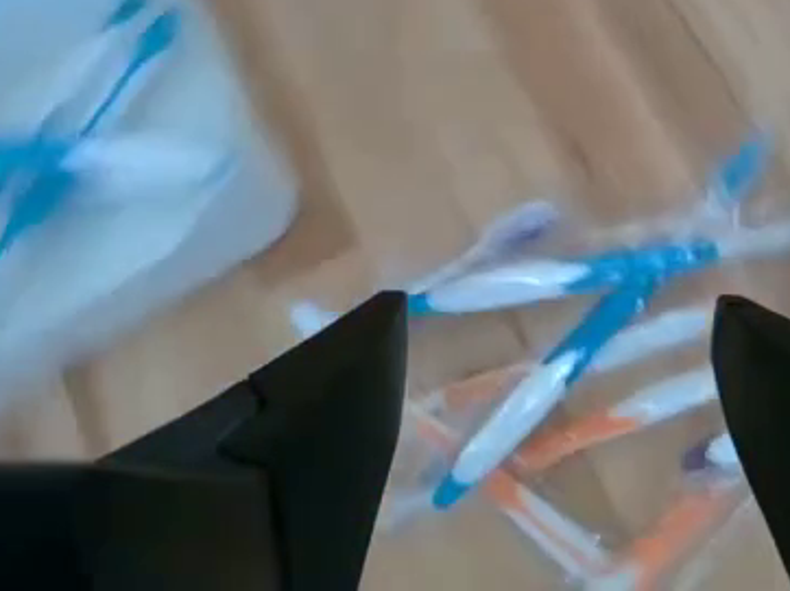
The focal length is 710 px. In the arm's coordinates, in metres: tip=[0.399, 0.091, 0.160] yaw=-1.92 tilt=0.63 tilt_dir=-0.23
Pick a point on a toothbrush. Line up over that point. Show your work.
Toothbrush: pixel (535, 395)
Where the gripper would land: (560, 366)
Offset right in the image ~ -0.009 m
Offset up in the image ~ -0.011 m
Image right, in the arm's axes = (cos(yaw), sin(yaw)) = (cos(-1.92), sin(-1.92)) = (-0.342, -0.940)
Image up, in the arm's axes = (-sin(yaw), cos(yaw)) = (0.940, -0.342)
Move = offset right * image right + offset up * image up = -0.009 * (-0.342, -0.940) + (-0.011) * (0.940, -0.342) = (-0.007, 0.012) m
Target = tip + move = (0.399, 0.091) + (-0.007, 0.012) = (0.392, 0.103) m
Length of the move = sqrt((-0.007)**2 + 0.012**2) = 0.014 m
Lined up before the move (within 0.02 m)? 0.014 < 0.02, so yes
